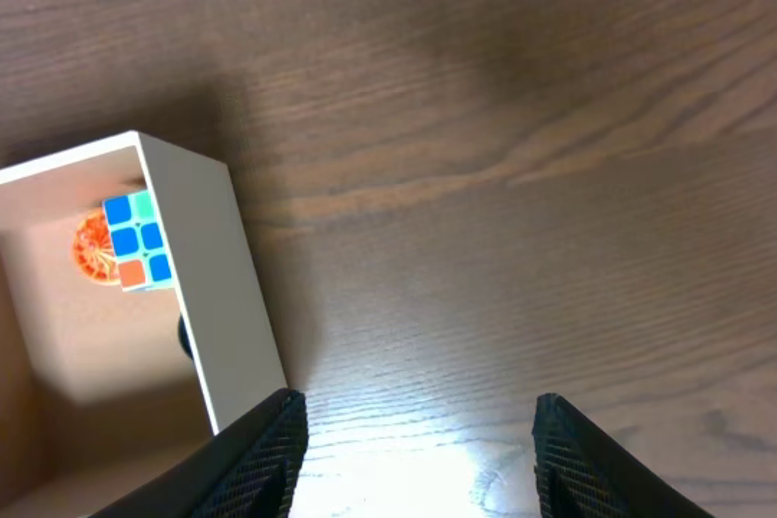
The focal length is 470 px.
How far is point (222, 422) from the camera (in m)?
0.23
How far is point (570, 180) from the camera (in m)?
0.32
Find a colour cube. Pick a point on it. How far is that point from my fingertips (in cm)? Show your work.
Where the fingertips would meet: at (416, 428), depth ≈ 9.5 cm
Colour cube: at (141, 256), depth ≈ 27.2 cm
Ahead = object depth − fingertip depth = 27.2 − 9.5 = 17.7 cm
Right of the fingertips ≈ -16.1 cm
Down from the fingertips ≈ -3.5 cm
Straight-line distance = √(ahead² + right² + down²) = √(17.7² + (-16.1)² + (-3.5)²) = 24.2 cm
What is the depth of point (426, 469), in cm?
32.5
